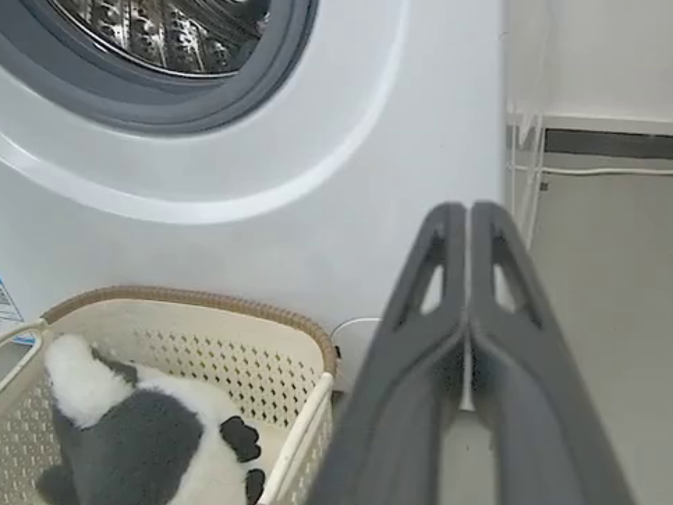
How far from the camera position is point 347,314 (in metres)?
0.639

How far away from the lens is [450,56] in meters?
0.444

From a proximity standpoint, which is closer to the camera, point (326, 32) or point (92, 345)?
point (326, 32)

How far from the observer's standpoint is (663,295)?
79.6cm

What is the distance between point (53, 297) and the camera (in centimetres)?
77.3

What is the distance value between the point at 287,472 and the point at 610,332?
1.431 feet

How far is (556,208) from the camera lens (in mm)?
961

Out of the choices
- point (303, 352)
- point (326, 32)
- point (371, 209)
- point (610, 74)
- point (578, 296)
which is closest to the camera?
point (326, 32)

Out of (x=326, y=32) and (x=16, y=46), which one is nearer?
(x=326, y=32)

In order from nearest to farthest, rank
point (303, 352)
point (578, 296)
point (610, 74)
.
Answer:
point (303, 352)
point (578, 296)
point (610, 74)

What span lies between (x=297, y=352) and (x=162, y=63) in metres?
0.291

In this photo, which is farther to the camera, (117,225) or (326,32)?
(117,225)

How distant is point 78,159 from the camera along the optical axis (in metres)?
0.655

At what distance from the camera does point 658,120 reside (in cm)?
95.9

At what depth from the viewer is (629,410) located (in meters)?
0.682

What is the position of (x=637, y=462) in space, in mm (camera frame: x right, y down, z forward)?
(286, 202, 639)

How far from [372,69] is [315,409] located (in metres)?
0.255

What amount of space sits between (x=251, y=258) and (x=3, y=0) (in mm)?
298

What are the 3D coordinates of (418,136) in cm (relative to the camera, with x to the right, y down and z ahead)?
(5.9, -8.5, 49.3)

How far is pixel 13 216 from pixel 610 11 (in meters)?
0.765

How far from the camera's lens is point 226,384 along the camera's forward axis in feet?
2.386

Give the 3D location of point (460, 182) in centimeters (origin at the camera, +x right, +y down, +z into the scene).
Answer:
(9.2, -5.3, 50.5)

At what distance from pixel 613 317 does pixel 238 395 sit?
0.428 metres
